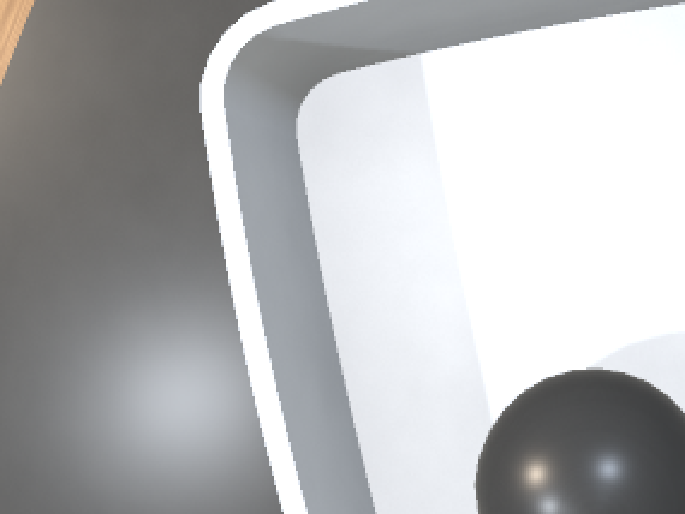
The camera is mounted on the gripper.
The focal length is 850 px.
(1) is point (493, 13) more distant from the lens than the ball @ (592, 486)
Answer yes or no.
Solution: Yes.
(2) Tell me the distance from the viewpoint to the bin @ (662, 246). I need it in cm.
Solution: It's roughly 24.9 cm from the lens.
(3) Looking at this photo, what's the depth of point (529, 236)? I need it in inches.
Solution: Close to 10.3 in.
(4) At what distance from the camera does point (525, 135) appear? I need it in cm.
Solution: It's about 26.1 cm away.
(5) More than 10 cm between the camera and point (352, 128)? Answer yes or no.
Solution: Yes.
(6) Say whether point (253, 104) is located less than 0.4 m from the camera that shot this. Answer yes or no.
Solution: Yes.
